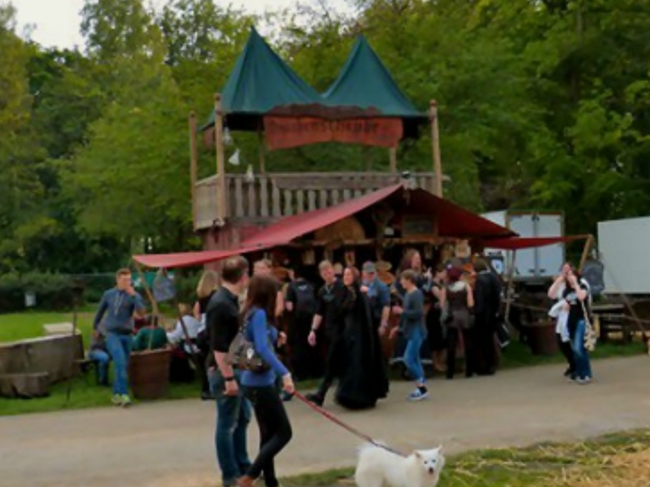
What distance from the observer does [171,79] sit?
30089mm

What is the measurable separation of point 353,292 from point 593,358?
644cm

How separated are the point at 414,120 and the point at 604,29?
47.4 feet

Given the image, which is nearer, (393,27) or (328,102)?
(328,102)

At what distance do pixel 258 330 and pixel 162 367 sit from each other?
6.79 m

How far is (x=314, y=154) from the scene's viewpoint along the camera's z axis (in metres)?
25.3

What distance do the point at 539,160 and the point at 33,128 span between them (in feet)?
102

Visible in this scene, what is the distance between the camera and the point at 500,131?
2757 cm

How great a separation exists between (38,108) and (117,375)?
46.6 metres

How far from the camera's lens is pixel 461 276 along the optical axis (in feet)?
46.9

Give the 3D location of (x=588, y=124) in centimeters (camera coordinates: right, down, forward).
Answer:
(769, -348, 2879)

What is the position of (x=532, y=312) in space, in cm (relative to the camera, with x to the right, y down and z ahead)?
(379, 126, 1814)

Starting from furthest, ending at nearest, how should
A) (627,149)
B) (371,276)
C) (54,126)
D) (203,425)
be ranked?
(54,126)
(627,149)
(371,276)
(203,425)

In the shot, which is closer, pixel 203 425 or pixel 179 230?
pixel 203 425

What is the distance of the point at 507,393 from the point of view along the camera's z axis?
1258 cm

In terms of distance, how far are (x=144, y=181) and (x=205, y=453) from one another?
1843 centimetres

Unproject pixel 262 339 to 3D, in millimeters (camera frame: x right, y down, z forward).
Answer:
(-426, 659, 7015)

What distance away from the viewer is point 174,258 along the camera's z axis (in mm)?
17860

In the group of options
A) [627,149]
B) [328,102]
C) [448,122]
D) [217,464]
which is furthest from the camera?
[627,149]

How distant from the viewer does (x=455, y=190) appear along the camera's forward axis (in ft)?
92.7

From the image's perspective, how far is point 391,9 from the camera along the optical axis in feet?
105

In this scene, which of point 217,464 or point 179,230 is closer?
point 217,464

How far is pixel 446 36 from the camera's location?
1031 inches
